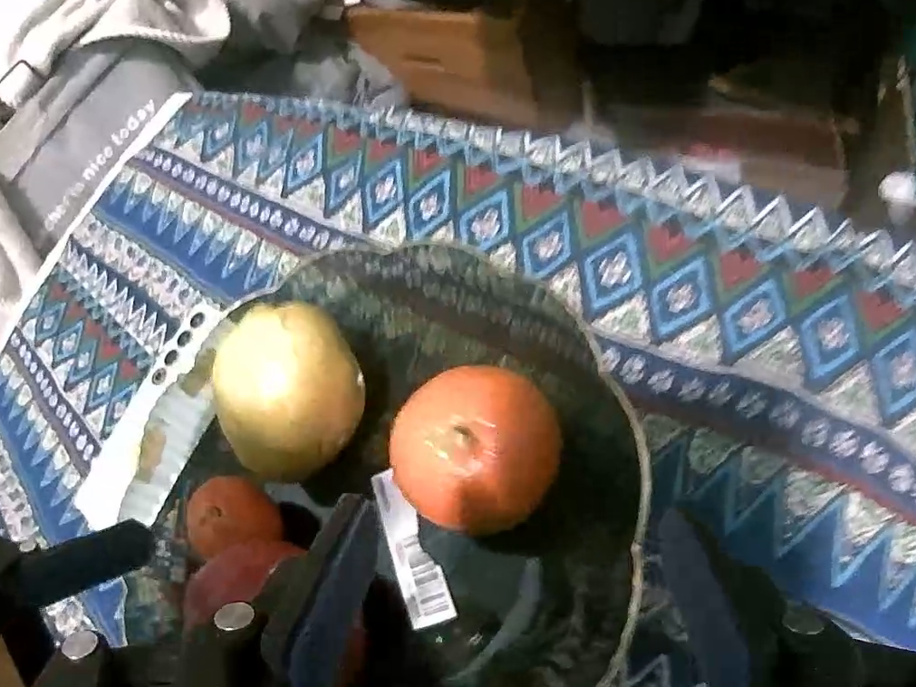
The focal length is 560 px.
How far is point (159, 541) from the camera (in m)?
0.25
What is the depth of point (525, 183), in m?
0.28
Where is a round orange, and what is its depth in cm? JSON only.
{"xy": [477, 449], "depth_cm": 18.6}
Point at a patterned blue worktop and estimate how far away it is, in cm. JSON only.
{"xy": [858, 362], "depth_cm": 19.8}
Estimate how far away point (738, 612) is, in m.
0.07
